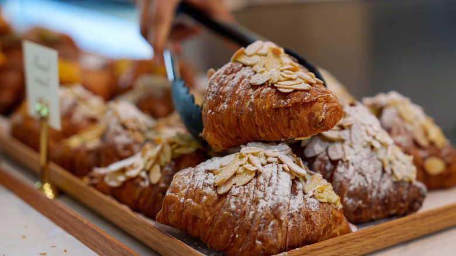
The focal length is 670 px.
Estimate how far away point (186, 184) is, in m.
0.512
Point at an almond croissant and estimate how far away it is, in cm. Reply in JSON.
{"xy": [265, 99], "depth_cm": 50.3}
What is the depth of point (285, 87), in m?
0.501
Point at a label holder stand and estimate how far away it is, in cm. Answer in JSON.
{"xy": [44, 151], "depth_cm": 70.8}
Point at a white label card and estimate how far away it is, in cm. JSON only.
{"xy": [42, 80], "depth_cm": 68.3}
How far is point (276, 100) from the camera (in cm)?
50.1
